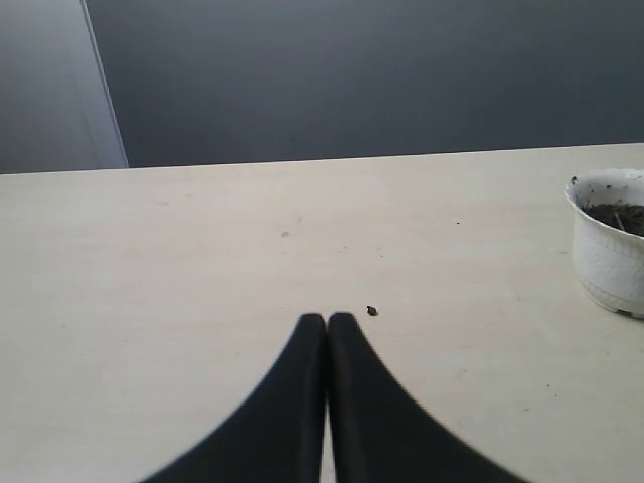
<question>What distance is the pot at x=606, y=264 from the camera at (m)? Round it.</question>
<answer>0.40 m</answer>
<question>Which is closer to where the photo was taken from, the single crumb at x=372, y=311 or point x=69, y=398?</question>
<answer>point x=69, y=398</answer>
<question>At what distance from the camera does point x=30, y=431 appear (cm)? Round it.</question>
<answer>33 cm</answer>
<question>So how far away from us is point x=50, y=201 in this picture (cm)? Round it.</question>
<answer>63 cm</answer>
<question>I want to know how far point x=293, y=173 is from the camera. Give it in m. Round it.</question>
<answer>0.68 m</answer>
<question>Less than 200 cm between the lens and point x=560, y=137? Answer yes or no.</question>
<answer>yes</answer>
